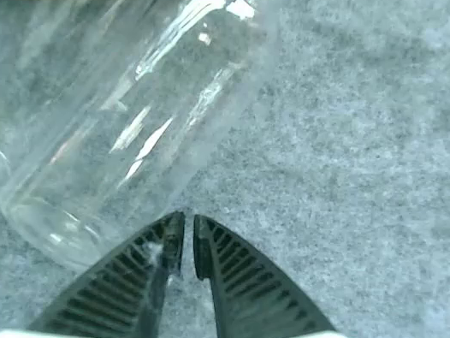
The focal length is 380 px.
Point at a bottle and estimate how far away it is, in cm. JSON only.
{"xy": [109, 170], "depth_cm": 13.7}
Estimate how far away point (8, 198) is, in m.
0.14
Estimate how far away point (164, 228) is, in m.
0.11
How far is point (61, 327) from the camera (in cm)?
8.0
